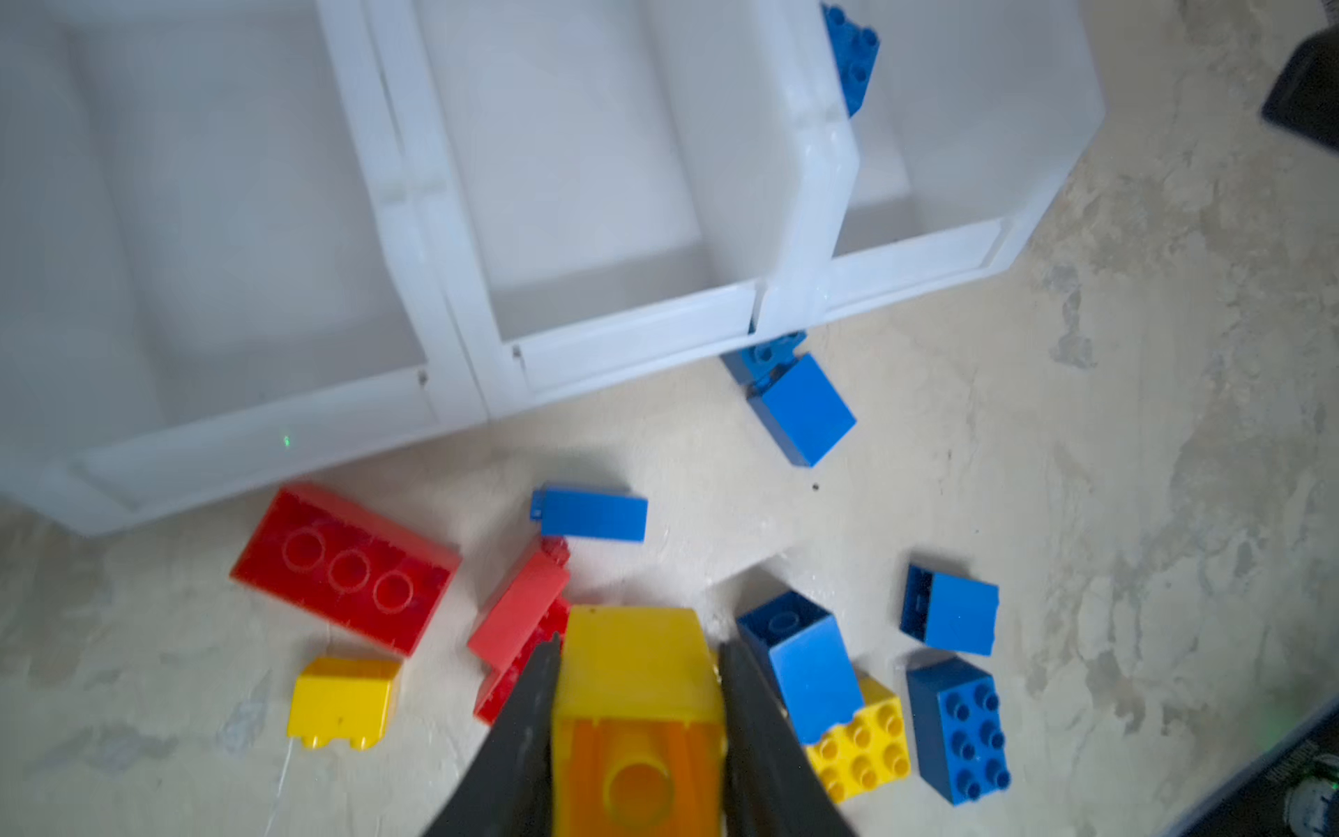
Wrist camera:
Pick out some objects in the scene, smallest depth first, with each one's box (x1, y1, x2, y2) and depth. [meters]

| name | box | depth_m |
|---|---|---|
| red toy block | [231, 483, 460, 656] | 0.162 |
| red toy block | [467, 538, 570, 670] | 0.163 |
| blue toy block | [530, 483, 649, 542] | 0.168 |
| red toy block | [474, 596, 570, 726] | 0.169 |
| blue toy block | [737, 591, 864, 746] | 0.184 |
| blue toy block | [823, 5, 879, 116] | 0.192 |
| blue toy block | [722, 331, 806, 393] | 0.201 |
| white plastic bin | [368, 0, 856, 415] | 0.207 |
| blue toy block | [748, 355, 856, 467] | 0.207 |
| blue toy block | [907, 658, 1011, 806] | 0.207 |
| white plastic bin | [823, 0, 1105, 319] | 0.213 |
| blue toy block | [901, 564, 999, 656] | 0.216 |

